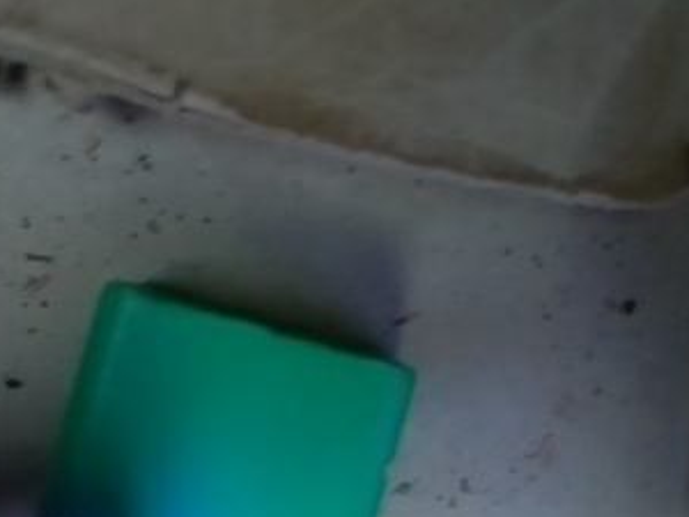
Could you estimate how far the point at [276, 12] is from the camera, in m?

0.074m.

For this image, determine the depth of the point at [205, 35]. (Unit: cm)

7.4cm.

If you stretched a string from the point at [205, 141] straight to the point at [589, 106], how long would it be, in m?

0.039m.

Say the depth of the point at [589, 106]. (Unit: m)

0.075m.

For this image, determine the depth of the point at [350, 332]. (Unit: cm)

8.4cm.

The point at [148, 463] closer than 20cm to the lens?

Yes.

